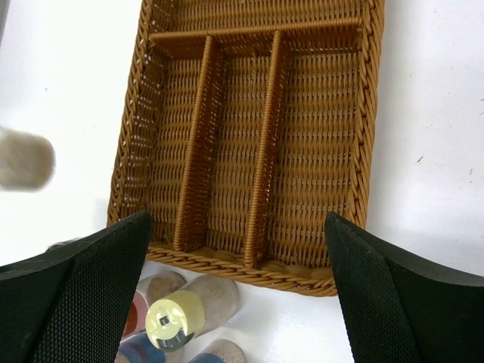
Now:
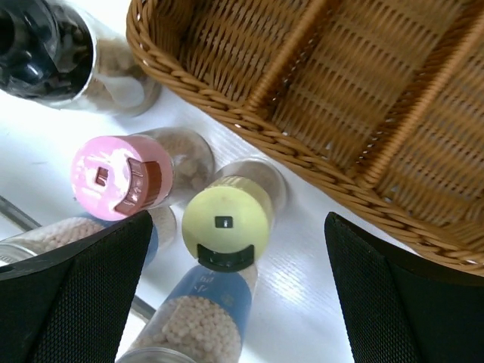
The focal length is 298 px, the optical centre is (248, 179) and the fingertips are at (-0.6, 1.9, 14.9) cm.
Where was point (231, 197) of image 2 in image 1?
[162, 304]
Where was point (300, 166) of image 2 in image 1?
[211, 270]
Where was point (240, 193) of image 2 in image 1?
[166, 301]
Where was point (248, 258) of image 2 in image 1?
[181, 336]
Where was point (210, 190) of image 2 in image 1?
[153, 305]
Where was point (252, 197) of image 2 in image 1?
[172, 300]
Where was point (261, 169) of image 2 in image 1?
[202, 280]
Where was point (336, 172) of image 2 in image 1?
[232, 264]
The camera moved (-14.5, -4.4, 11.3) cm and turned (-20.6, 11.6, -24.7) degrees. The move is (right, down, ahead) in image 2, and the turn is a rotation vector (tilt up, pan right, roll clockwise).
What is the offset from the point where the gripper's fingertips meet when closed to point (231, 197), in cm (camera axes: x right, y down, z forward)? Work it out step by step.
Same point in image 1: (162, 304)
Lens distortion: small
Without the rotation = (162, 304) rotated by (20.6, -11.6, 24.7) degrees = (76, 138)
Shift in x = 76 − 231 = -155 px
Pixels from centre = 76 − 248 = -172 px
Depth = (focal length × move right − pixels from centre × move ahead) / shift = (298 × (-14.5) − (-172) × 11.3) / (-155) = (-4321 − (-1943.6)) / (-155) = -2377.4 / (-155) = 15.3 cm
Right of the camera = (x − centre x) × depth / focal length = (231 − 248) × 15.3 / 298 = -0.9 cm
Down from the camera = (y − centre y) × depth / focal length = (197 − 179) × 15.3 / 298 = 0.9 cm
Offset = (right, down, depth) − fingertips = (-0.9, 0.9, 15.3) − (-0.6, 1.9, 14.9) = (-0.3, -1.0, 0.4) cm
Between the fingers? maybe
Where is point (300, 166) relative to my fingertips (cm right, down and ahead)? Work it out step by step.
Same point in image 1: (211, 270)
Lens distortion: small
Without the rotation = (211, 270) rotated by (20.6, -11.6, 24.7) degrees = (138, 128)
Shift in x = 138 − 300 = -162 px
Pixels from centre = 138 − 248 = -110 px
Depth = (focal length × move right − pixels from centre × move ahead) / shift = (298 × (-14.5) − (-110) × 11.3) / (-162) = (-4321 − (-1243)) / (-162) = -3078 / (-162) = 19.0 cm
Right of the camera = (x − centre x) × depth / focal length = (300 − 248) × 19.0 / 298 = 3.3 cm
Down from the camera = (y − centre y) × depth / focal length = (166 − 179) × 19.0 / 298 = -0.8 cm
Offset = (right, down, depth) − fingertips = (3.3, -0.8, 19.0) − (-0.6, 1.9, 14.9) = (3.9, -2.7, 4.1) cm
Between the fingers? no
